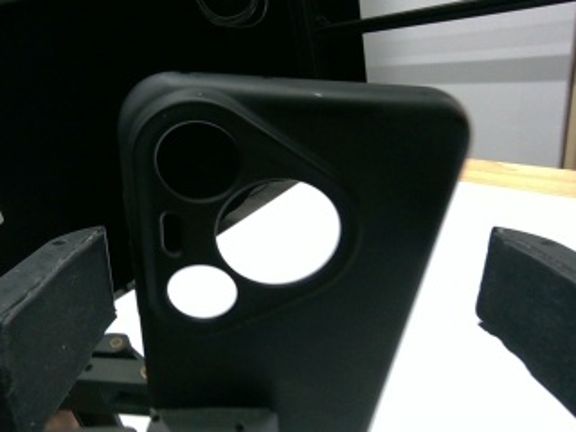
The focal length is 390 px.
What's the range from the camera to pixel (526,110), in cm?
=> ~134.4cm
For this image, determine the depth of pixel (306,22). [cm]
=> ~136.4cm
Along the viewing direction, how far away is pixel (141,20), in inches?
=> ~45.1in
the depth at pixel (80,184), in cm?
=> ~113.1cm
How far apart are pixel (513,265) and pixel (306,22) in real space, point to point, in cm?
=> ~145.2cm
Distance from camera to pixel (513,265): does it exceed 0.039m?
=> yep
